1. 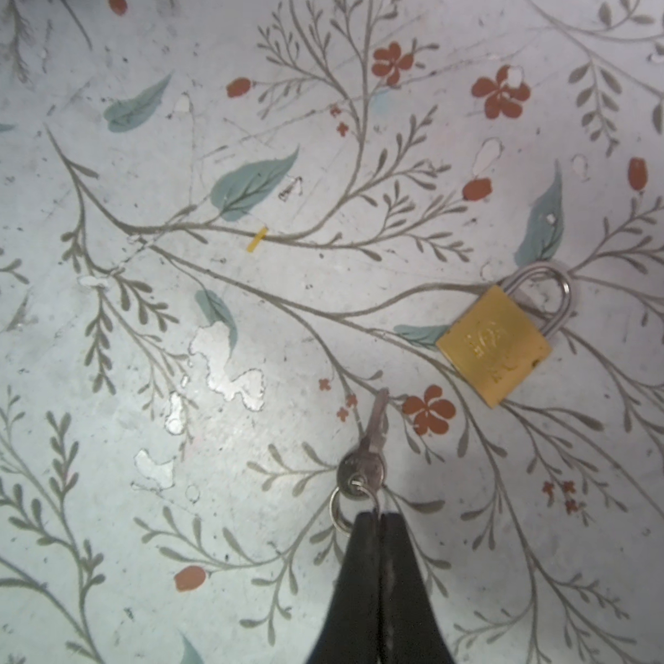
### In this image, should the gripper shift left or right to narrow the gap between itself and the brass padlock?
right

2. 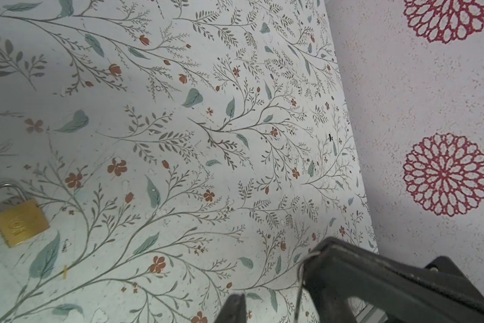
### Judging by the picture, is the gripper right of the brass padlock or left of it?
right

